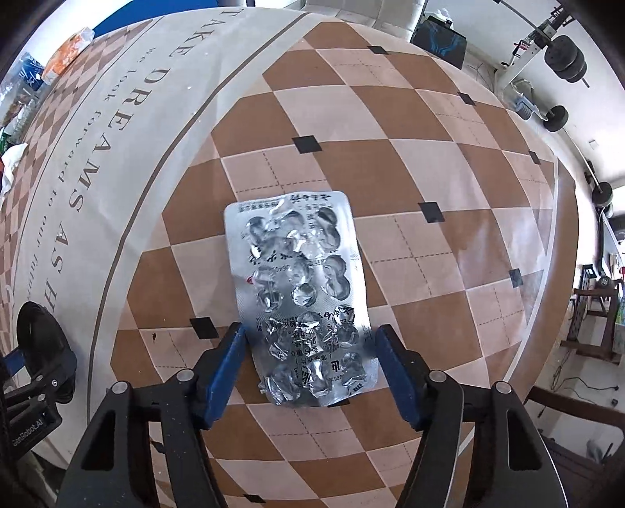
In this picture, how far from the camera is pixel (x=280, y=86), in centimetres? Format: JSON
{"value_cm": 12.3}
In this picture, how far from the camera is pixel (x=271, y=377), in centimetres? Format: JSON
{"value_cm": 11.2}
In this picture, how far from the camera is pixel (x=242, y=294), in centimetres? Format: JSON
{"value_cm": 11.5}
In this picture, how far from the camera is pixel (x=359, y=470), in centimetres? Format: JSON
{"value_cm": 11.6}
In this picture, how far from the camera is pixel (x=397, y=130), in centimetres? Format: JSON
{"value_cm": 12.2}
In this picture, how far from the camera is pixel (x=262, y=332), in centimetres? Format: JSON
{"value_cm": 11.3}
